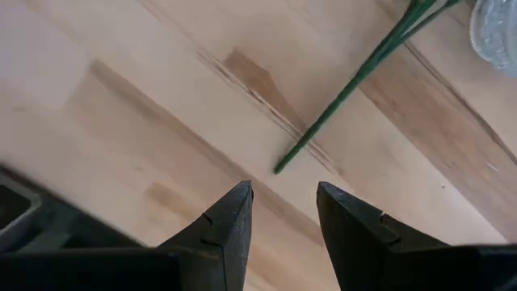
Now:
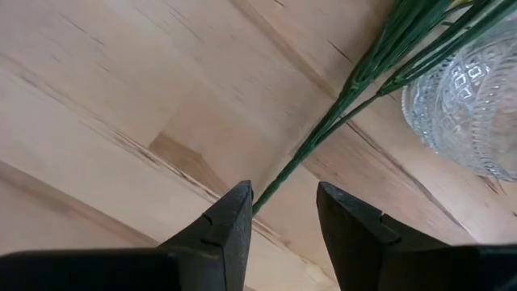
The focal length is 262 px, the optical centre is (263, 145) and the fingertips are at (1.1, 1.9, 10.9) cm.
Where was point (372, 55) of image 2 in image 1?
out of view
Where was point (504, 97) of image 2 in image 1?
out of view
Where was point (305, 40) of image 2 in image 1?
out of view
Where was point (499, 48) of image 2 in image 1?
out of view
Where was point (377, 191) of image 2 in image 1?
[437, 126]
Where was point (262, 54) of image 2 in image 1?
out of view
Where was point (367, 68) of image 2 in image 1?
out of view
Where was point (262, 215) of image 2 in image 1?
[319, 138]
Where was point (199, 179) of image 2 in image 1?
[266, 97]
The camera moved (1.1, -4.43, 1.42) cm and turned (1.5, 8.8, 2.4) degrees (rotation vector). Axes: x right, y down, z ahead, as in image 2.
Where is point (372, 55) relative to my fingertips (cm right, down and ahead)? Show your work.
Match in image 1: out of view, so can't triangulate
Depth by eye ≈ 14.1 cm
Right of the camera = (x - centre x) * depth / focal length = (372 - 263) * 14.1 / 262 = 5.9 cm
Down from the camera = (y - centre y) * depth / focal length = (55 - 145) * 14.1 / 262 = -4.8 cm
Offset = (right, down, depth) - fingertips = (5.9, -4.8, 14.1) - (1.1, 1.9, 10.9) = (4.8, -6.7, 3.2) cm
Between the fingers? no
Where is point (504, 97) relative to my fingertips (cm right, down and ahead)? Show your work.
Match in image 1: out of view, so can't triangulate
Depth by eye ≈ 11.0 cm
Right of the camera = (x - centre x) * depth / focal length = (504 - 263) * 11.0 / 262 = 10.1 cm
Down from the camera = (y - centre y) * depth / focal length = (97 - 145) * 11.0 / 262 = -2.0 cm
Offset = (right, down, depth) - fingertips = (10.1, -2.0, 11.0) - (1.1, 1.9, 10.9) = (9.0, -3.9, 0.1) cm
Between the fingers? no
